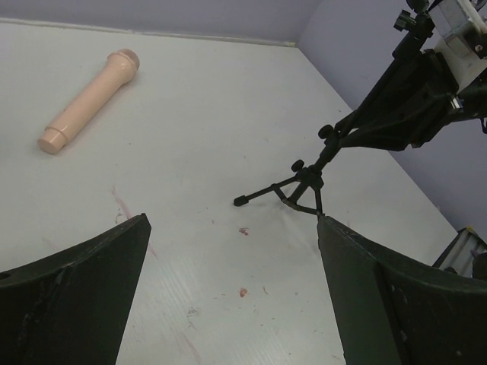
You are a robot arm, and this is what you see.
(1) Is the peach microphone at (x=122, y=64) on the gripper's right or left side?
Solution: Left
(2) how much further does the gripper need to advance to be level with the peach microphone
(in centimetres)
Solution: 38 cm
